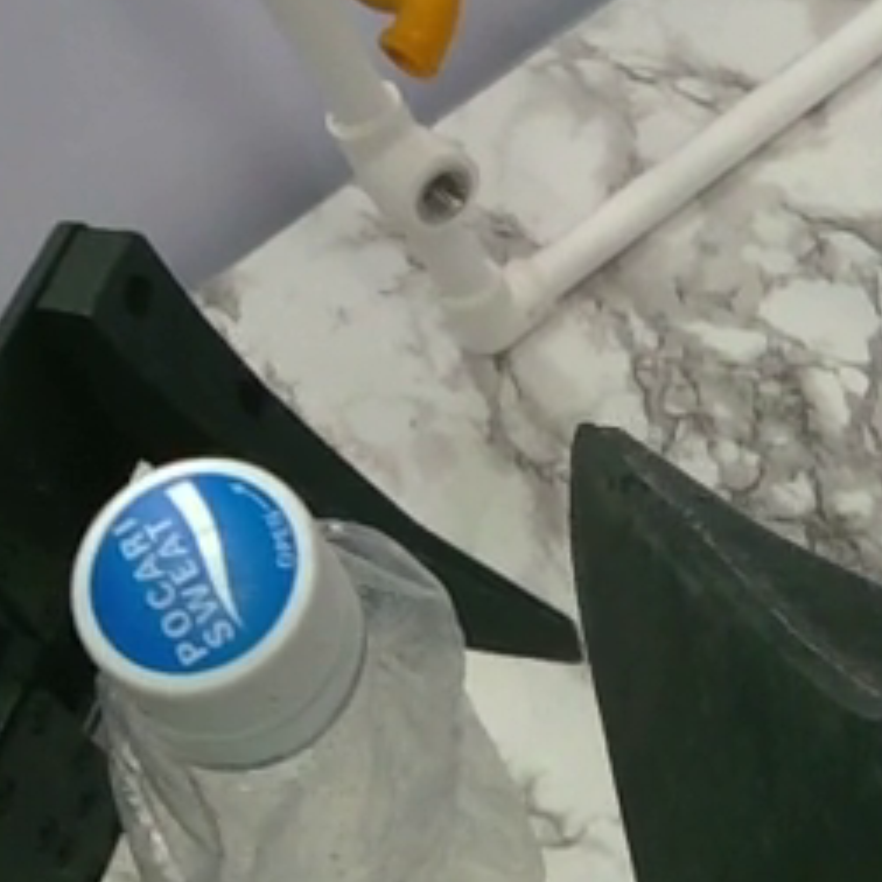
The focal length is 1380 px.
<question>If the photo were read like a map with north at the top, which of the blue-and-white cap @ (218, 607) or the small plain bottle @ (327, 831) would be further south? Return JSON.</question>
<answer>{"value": "the small plain bottle"}</answer>
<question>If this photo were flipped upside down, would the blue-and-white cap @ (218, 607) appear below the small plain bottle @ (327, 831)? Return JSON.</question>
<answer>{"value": "yes"}</answer>
